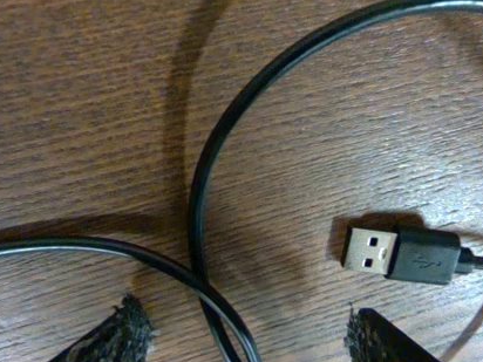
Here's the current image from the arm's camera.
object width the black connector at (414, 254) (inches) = 0.6
